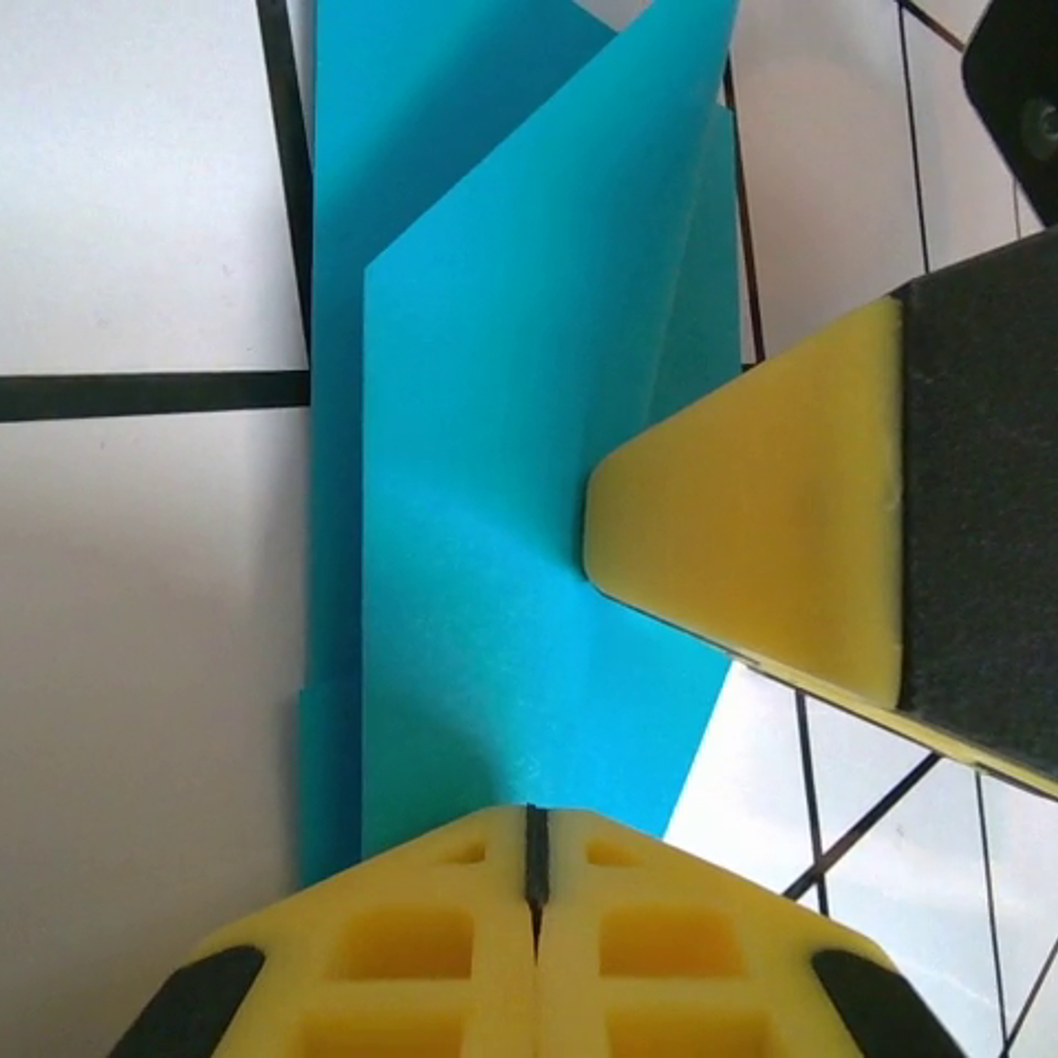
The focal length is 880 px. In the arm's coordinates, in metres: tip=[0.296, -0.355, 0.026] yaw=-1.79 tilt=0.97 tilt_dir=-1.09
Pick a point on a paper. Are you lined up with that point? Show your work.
Paper: at (508, 439)
Going straight down, the gripper lands at: (448, 830)
Error right in the picture ≈ 0.005 m
Error up in the picture ≈ 0.047 m
Picture right, in the arm's axes = (cos(yaw), sin(yaw)) = (cos(-1.79), sin(-1.79)) = (-0.217, -0.976)
Picture up, in the arm's axes = (-sin(yaw), cos(yaw)) = (0.976, -0.217)
Move = error right × picture right + error up × picture up = 0.005 × (-0.217, -0.976) + 0.047 × (0.976, -0.217) = (0.045, -0.015) m
New position = tip + move = (0.296, -0.355) + (0.045, -0.015) = (0.341, -0.370) m
Distance to move = √(0.045² + (-0.015)²) = 0.047 m
Lined up (within 0.02 m)? 0.047 ≥ 0.02, so no
